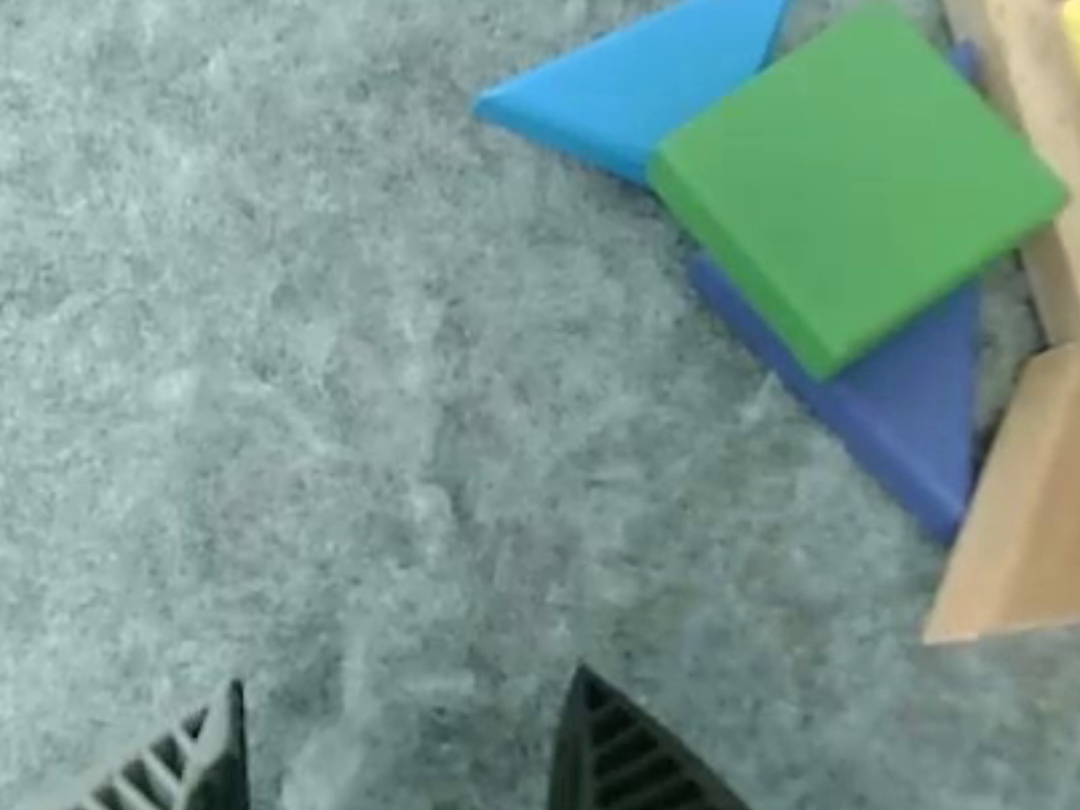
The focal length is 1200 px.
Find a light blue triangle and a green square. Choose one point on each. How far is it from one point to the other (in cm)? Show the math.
Light blue triangle: pixel (602, 105), depth ≈ 15.4 cm
Green square: pixel (851, 185), depth ≈ 14.4 cm
Difference in the image plane ≈ 3.1 cm
Depth difference = 15.4 − 14.4 = 1.0 cm
Total distance = √(difference in the image plane² + depth difference²) = √(3.1² + 1.0²) = 3.3 cm
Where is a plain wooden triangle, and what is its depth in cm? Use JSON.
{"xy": [1041, 560], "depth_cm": 13.7}
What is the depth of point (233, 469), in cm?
15.6
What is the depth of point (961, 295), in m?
0.149
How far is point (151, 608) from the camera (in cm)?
15.2
